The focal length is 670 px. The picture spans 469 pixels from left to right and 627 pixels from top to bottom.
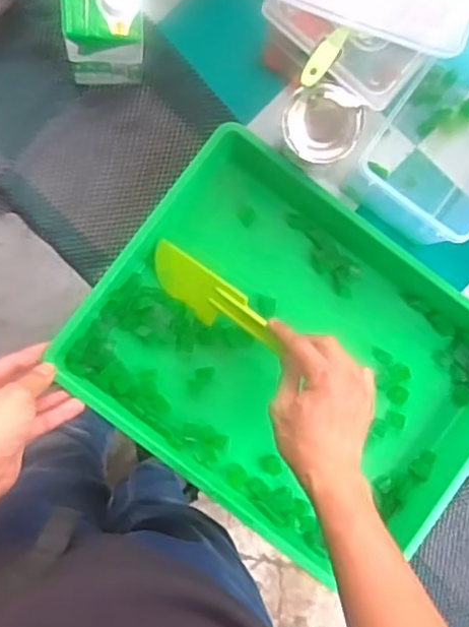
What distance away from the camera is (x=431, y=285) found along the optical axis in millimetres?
683

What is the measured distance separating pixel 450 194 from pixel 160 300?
324 mm

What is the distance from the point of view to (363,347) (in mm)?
699

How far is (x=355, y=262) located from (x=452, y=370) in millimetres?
149

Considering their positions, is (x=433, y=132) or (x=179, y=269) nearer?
(x=179, y=269)

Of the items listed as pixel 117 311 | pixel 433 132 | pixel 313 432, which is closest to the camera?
pixel 313 432

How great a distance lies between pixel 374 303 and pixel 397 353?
0.056m

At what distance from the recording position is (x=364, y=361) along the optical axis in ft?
2.284

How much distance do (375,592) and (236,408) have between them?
25.6 cm

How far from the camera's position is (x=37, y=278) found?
50.89 inches

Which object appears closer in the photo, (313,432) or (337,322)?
(313,432)

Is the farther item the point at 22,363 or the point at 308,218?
the point at 308,218

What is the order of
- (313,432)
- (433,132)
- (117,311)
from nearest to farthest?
(313,432), (117,311), (433,132)

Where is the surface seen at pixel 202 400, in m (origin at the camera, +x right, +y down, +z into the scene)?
(-0.033, 0.088, 0.670)

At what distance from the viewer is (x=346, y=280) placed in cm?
69.5

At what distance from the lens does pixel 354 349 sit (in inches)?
27.39

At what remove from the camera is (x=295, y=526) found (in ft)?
2.208

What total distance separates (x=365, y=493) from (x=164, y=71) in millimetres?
455

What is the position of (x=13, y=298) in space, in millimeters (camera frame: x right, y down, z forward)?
(-442, -31, 1309)

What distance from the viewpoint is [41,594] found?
397mm

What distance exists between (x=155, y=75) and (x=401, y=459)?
466mm

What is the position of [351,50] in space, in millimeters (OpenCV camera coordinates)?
(105, -237, 613)

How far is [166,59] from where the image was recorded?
68.9 cm
